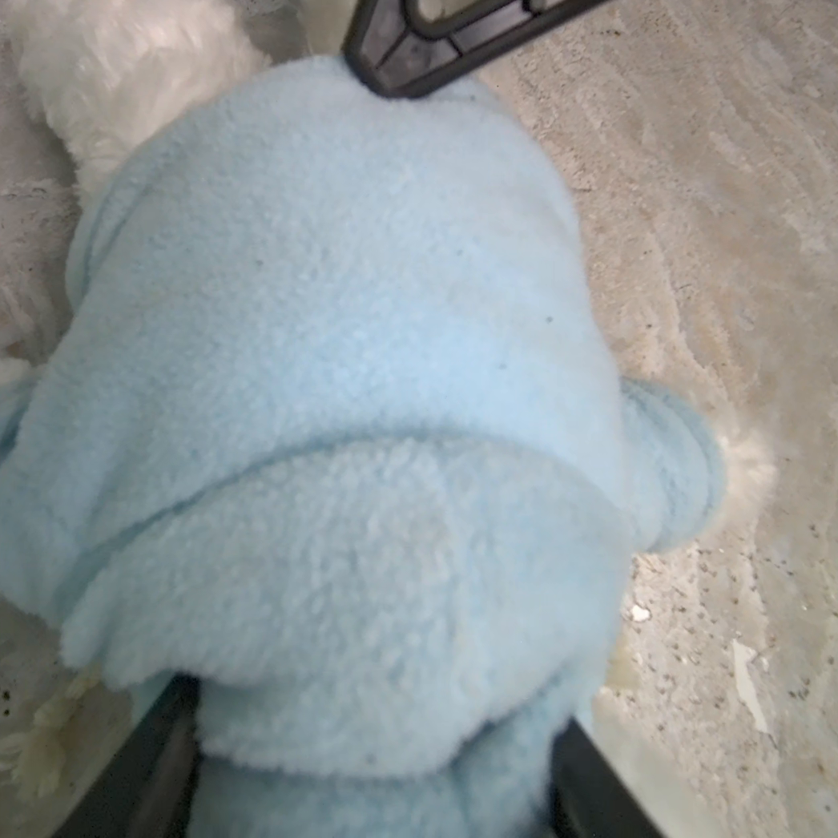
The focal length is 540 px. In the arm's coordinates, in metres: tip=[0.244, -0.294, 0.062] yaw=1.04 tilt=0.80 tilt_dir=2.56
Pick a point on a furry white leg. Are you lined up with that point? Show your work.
Furry white leg: at (127, 34)
Going straight down, the gripper lands at: (343, 683)
Error right in the picture ≈ -0.051 m
Error up in the picture ≈ 0.131 m
Picture right, in the arm's axes = (cos(yaw), sin(yaw)) = (cos(1.04), sin(1.04)) = (0.506, 0.862)
Picture up, in the arm's axes = (-sin(yaw), cos(yaw)) = (-0.862, 0.506)
Move = error right × picture right + error up × picture up = -0.051 × (0.506, 0.862) + 0.131 × (-0.862, 0.506) = (-0.139, 0.022) m
Goal = tip + move = (0.244, -0.294) + (-0.139, 0.022) = (0.105, -0.272) m
Distance to move = √((-0.139)² + 0.022²) = 0.141 m
Lined up (within 0.02 m)? 0.141 ≥ 0.02, so no
